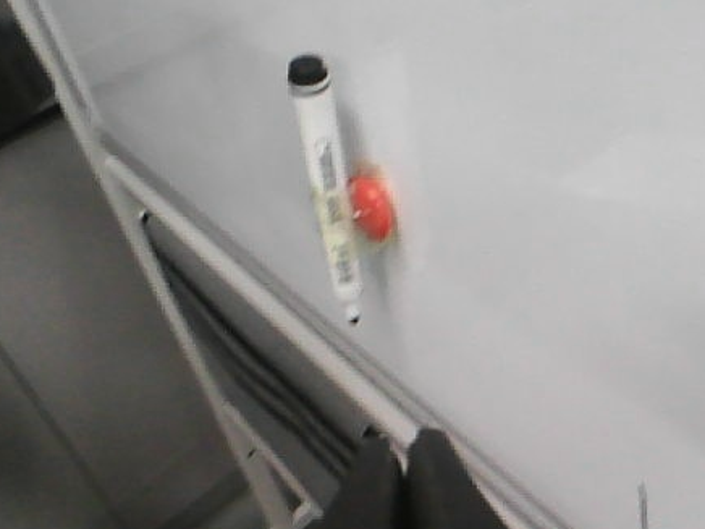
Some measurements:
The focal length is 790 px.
Pixel [641, 450] or pixel [160, 356]: which one is farther away from the camera?
pixel [160, 356]
Pixel [42, 460] or pixel [37, 101]: which one is farther away from the camera?
pixel [42, 460]
Pixel [26, 110] or pixel [534, 435]: which one is farther away from the camera?
pixel [534, 435]
What is the distance between the camera and pixel [670, 154]? Roughly is fine.
19 centimeters
dist pixel [160, 356] to pixel [534, 435]? Roughly is fine.
92 centimeters
